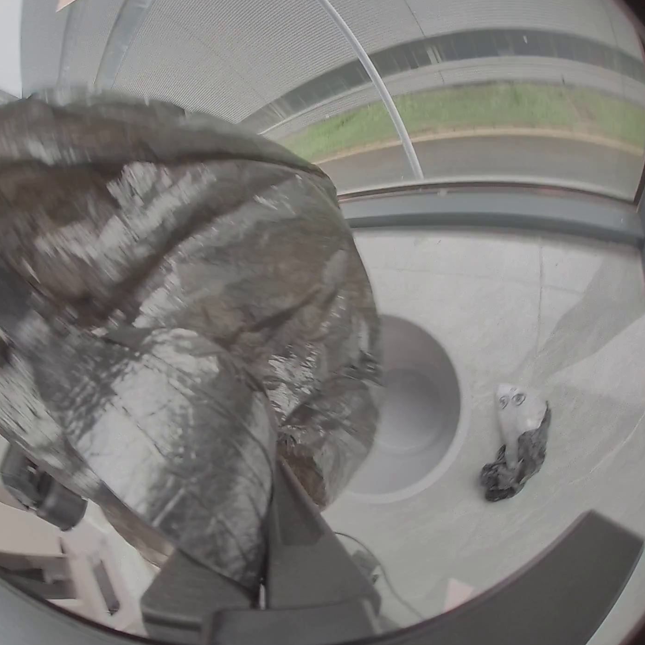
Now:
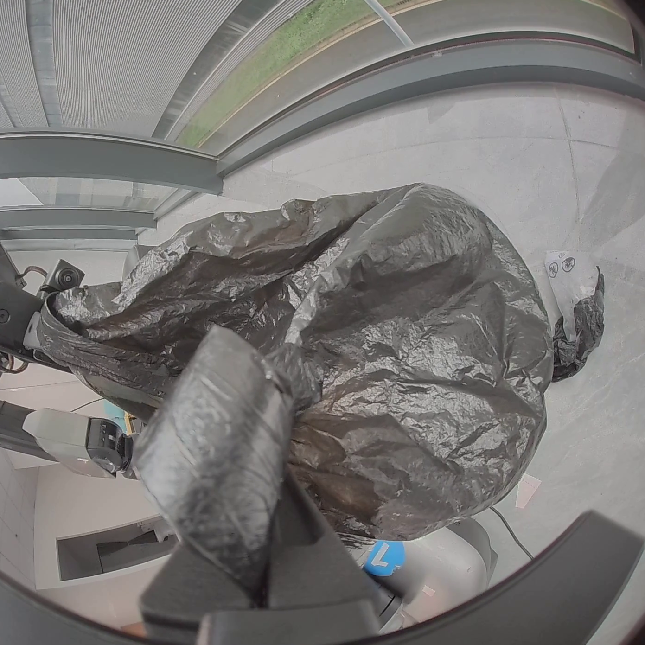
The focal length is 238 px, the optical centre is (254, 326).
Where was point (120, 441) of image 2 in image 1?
[41, 477]
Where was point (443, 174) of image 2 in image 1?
[418, 300]
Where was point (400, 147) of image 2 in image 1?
[386, 268]
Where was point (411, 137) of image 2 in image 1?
[398, 261]
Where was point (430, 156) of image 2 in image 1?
[410, 282]
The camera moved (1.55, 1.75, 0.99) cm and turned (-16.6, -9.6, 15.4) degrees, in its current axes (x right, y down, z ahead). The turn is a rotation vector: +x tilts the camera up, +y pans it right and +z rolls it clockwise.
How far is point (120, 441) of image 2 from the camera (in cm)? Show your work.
In image 1: (41, 477)
Lens distortion: too large to triangulate
Depth by eye ≈ 33.6 cm
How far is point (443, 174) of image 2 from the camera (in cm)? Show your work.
In image 1: (418, 300)
Lens distortion: too large to triangulate
Depth by eye ≈ 31.8 cm
